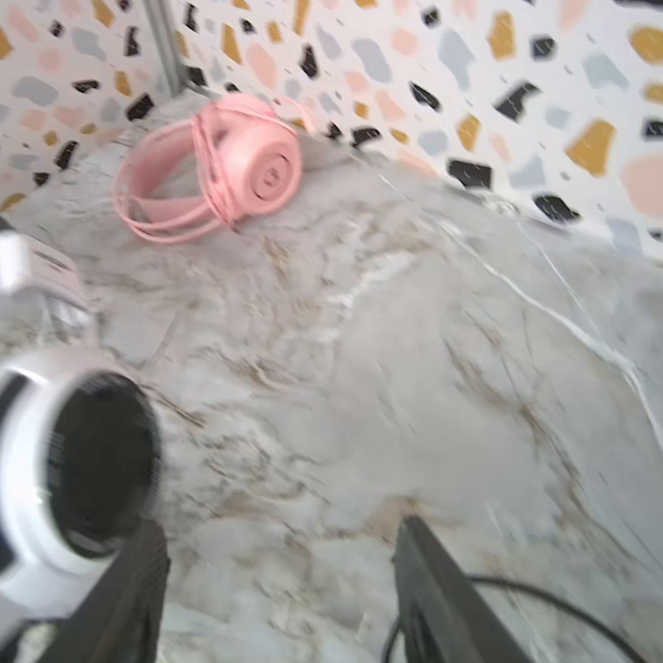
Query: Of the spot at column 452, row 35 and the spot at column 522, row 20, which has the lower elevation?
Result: The spot at column 452, row 35
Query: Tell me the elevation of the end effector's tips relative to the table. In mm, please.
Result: About 252 millimeters
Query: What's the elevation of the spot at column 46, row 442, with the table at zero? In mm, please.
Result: About 216 millimeters
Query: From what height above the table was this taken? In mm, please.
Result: About 356 millimeters
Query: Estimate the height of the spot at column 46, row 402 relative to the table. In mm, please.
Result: About 220 millimeters
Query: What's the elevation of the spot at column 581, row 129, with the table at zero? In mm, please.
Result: About 86 millimeters
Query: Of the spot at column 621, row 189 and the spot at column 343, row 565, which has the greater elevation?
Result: The spot at column 621, row 189
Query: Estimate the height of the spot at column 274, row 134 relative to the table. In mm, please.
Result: About 93 millimeters
